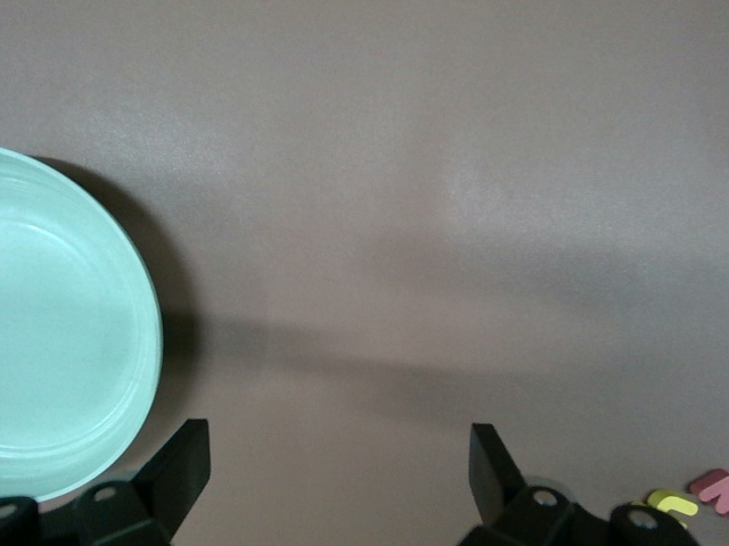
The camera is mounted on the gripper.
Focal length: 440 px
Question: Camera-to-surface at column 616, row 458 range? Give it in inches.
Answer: 11

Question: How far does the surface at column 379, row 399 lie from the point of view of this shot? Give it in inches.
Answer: 11

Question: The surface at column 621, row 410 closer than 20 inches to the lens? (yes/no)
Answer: Yes

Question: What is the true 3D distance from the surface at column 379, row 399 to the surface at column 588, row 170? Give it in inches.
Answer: 7

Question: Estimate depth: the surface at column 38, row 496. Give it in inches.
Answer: 10

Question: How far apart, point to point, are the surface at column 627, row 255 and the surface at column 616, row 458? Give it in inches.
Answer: 5

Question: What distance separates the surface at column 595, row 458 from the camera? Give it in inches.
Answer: 11

